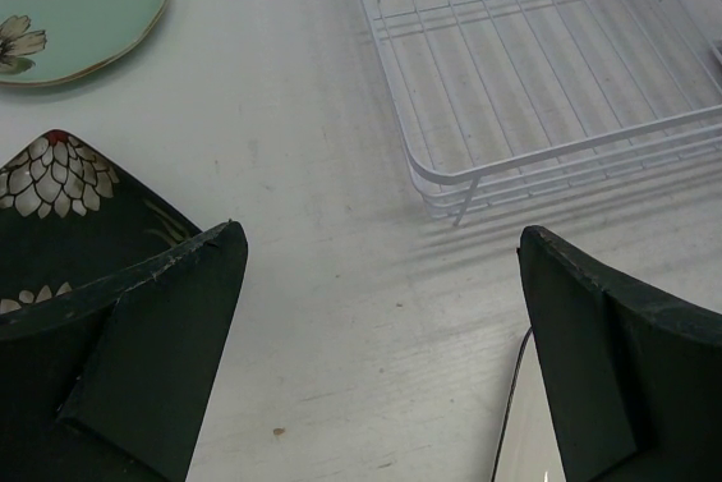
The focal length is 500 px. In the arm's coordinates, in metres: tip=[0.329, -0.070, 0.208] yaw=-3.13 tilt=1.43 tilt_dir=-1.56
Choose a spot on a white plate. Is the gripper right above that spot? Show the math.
White plate: pixel (516, 450)
Going straight down, the gripper lands at: (390, 365)
Error right in the picture: about 0.070 m
Error up in the picture: about -0.049 m
Picture right, in the arm's axes = (cos(yaw), sin(yaw)) = (cos(-3.13), sin(-3.13)) = (-1.000, -0.012)
Picture up, in the arm's axes = (-sin(yaw), cos(yaw)) = (0.012, -1.000)
Move = error right * picture right + error up * picture up = 0.070 * (-1.000, -0.012) + (-0.049) * (0.012, -1.000) = (-0.071, 0.048) m
Goal = tip + move = (0.329, -0.070) + (-0.071, 0.048) = (0.258, -0.022) m
Distance to move = sqrt((-0.071)^2 + 0.048^2) = 0.086 m
Lined up (within 0.02 m)? 0.086 >= 0.02, so no
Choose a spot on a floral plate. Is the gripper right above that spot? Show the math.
Floral plate: pixel (50, 201)
Going straight down, the gripper lands at: (390, 365)
Error right in the picture: about -0.252 m
Error up in the picture: about 0.111 m
Picture right, in the arm's axes = (cos(yaw), sin(yaw)) = (cos(-3.13), sin(-3.13)) = (-1.000, -0.012)
Picture up, in the arm's axes = (-sin(yaw), cos(yaw)) = (0.012, -1.000)
Move = error right * picture right + error up * picture up = -0.252 * (-1.000, -0.012) + 0.111 * (0.012, -1.000) = (0.253, -0.108) m
Goal = tip + move = (0.329, -0.070) + (0.253, -0.108) = (0.582, -0.178) m
Distance to move = sqrt(0.253^2 + (-0.108)^2) = 0.275 m
Lined up (within 0.02 m)? 0.275 >= 0.02, so no
